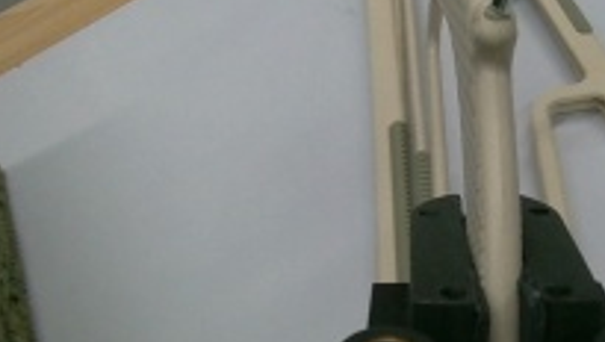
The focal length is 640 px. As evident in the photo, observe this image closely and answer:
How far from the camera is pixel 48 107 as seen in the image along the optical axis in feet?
1.093

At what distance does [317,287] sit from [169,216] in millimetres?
75

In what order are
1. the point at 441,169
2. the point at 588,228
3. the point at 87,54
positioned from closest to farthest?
the point at 588,228 < the point at 441,169 < the point at 87,54

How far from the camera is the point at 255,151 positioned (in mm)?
268

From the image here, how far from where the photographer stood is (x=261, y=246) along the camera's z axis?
240mm

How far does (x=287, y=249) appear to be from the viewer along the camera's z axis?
235 mm

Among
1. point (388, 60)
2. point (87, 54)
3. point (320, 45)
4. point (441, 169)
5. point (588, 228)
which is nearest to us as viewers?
point (588, 228)

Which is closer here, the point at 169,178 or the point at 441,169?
the point at 441,169

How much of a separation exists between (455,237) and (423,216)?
0.049 feet

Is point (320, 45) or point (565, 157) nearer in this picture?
point (565, 157)

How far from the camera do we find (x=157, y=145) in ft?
0.953

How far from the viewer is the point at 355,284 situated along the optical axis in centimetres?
21.6

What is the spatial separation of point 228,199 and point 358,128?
0.190 feet

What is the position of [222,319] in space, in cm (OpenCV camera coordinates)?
(-2.7, 5.2, 22.8)

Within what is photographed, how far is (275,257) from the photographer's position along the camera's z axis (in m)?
0.235

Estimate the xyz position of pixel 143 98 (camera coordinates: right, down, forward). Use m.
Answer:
(-0.071, -0.032, 0.312)

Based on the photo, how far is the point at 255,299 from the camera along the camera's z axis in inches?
8.99

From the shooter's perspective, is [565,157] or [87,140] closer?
[565,157]

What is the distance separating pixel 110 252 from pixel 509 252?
0.210 m

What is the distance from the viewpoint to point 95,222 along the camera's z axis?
0.278m

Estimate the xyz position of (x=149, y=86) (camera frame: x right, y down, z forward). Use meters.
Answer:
(-0.069, -0.038, 0.315)

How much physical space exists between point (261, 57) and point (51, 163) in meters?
0.104

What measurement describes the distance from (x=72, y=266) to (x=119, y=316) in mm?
36
